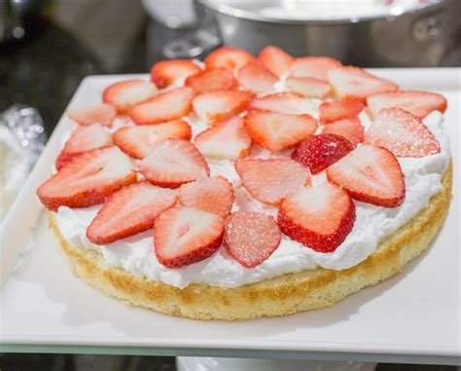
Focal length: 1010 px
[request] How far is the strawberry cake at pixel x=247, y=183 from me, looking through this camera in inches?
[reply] 21.3 inches
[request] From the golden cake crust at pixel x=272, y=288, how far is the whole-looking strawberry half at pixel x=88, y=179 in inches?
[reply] 5.0 inches
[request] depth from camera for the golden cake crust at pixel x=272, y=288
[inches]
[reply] 20.0 inches
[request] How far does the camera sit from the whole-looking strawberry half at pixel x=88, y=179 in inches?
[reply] 22.1 inches
